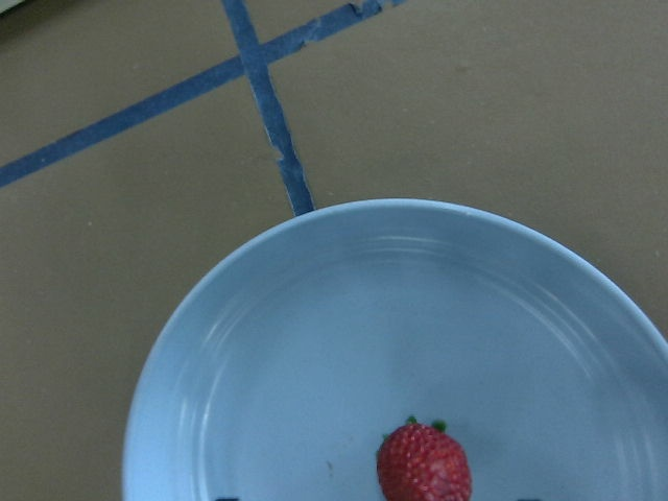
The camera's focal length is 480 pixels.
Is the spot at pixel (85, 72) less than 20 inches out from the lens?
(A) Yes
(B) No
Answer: A
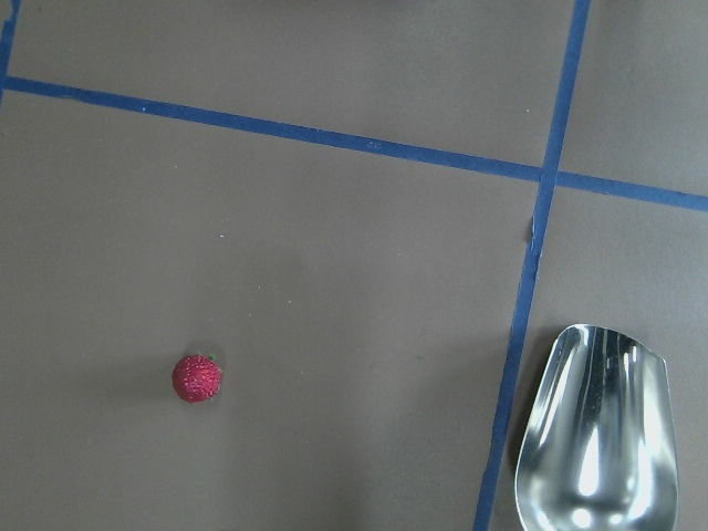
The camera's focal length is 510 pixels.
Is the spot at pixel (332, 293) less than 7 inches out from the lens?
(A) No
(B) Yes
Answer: A
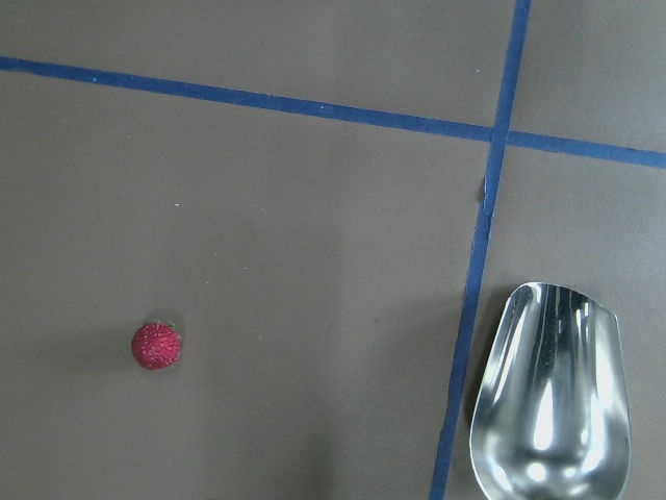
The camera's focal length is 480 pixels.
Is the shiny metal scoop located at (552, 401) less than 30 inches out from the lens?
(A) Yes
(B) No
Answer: A
